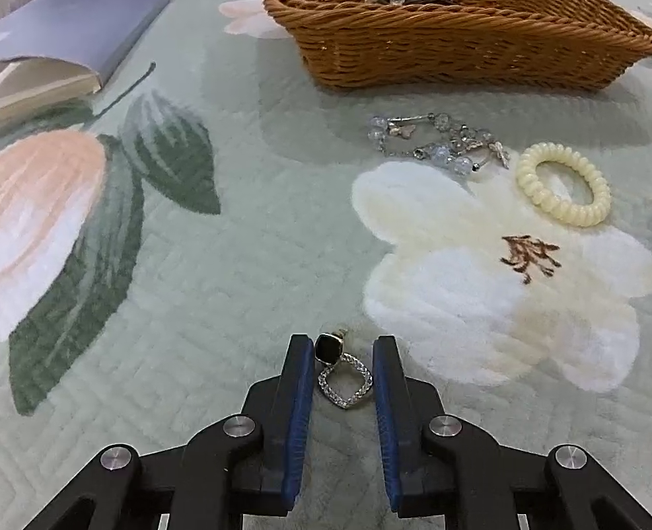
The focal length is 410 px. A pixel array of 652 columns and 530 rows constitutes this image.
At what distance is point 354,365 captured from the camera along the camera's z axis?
0.420 feet

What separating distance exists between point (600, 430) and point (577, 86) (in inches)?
9.94

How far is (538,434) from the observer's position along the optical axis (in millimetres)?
110

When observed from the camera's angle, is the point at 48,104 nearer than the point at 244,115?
No

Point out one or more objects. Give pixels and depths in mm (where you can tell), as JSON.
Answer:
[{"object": "blue-covered book", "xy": [51, 55], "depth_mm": 233}, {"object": "black-and-crystal earring", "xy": [340, 375], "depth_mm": 126}, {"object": "cream spiral hair tie", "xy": [565, 185]}, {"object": "wicker basket", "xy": [454, 45], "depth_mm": 200}, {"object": "silver crystal bracelet", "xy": [438, 141]}]

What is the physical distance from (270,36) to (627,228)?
29.2 cm

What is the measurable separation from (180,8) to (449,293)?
1.426ft

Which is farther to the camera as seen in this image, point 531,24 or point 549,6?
point 549,6

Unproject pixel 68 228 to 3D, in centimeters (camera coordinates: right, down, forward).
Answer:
(-12.6, -1.6, 17.1)

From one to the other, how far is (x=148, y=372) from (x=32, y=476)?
63 millimetres

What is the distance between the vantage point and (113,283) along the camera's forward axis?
0.152 meters

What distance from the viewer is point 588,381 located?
4.69 inches

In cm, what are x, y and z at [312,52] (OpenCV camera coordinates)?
(-0.9, -12.0, 21.0)

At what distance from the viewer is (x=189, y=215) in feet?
0.565

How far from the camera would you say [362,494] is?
0.104 meters

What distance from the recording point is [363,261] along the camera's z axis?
0.506 feet

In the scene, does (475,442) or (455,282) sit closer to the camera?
(475,442)

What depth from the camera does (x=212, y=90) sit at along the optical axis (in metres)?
0.240
